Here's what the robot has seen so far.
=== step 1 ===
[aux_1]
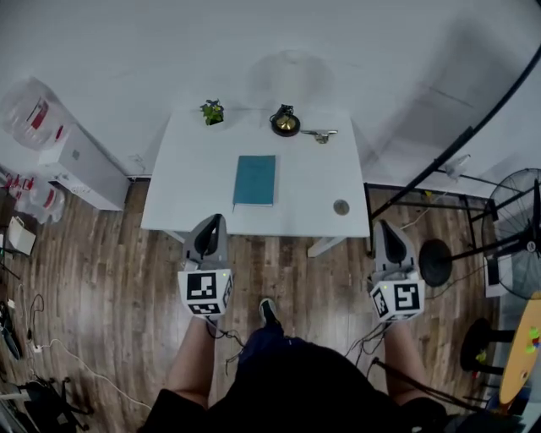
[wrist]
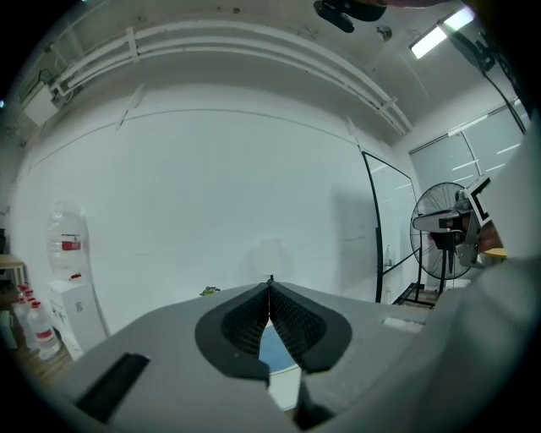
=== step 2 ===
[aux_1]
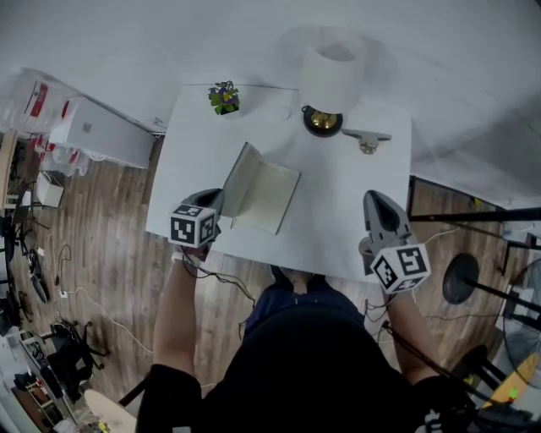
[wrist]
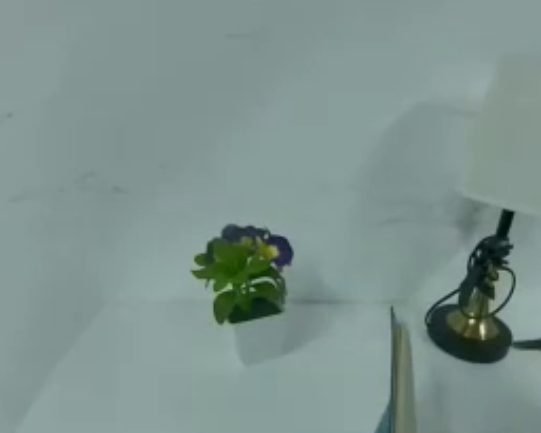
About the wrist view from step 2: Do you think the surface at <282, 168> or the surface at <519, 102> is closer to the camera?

The surface at <519, 102>.

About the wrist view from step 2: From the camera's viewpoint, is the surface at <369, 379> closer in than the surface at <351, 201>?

Yes.

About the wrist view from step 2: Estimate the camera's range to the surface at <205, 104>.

0.446 metres.

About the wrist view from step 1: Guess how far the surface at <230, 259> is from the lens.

0.708 metres.

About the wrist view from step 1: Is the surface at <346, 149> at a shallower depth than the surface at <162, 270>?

No.

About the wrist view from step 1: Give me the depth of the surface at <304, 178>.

0.963 metres.

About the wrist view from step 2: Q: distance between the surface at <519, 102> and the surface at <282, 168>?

0.295 metres.

